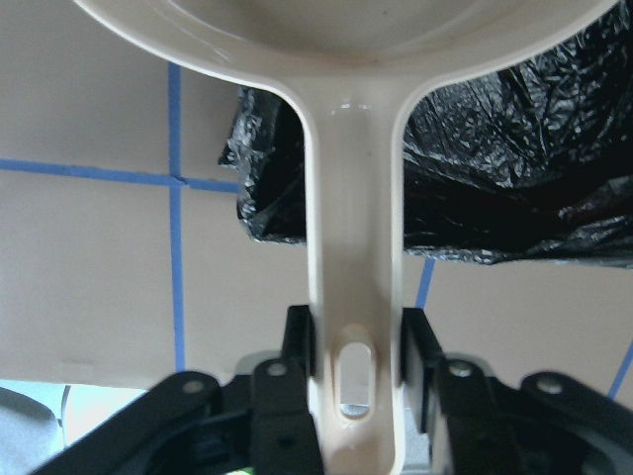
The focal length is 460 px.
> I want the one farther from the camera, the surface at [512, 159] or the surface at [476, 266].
Probably the surface at [476, 266].
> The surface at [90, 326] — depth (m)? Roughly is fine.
Roughly 0.43 m from the viewpoint.
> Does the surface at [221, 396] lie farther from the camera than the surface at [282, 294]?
nope
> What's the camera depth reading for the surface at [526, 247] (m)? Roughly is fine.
Looks like 0.33 m.
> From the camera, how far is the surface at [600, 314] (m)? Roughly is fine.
It's 0.44 m away.
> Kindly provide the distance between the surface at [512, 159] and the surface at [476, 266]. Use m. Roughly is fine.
approx 0.11 m
